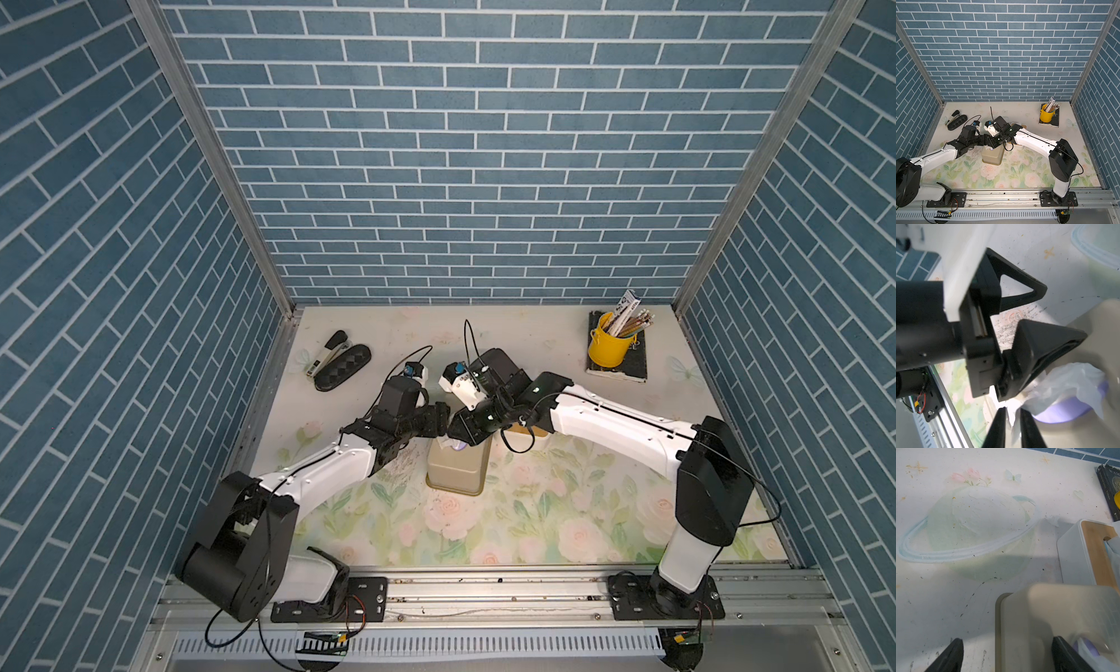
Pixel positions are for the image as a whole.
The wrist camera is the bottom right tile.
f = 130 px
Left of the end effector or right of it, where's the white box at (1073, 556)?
right

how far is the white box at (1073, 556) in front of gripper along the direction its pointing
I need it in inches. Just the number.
5.5

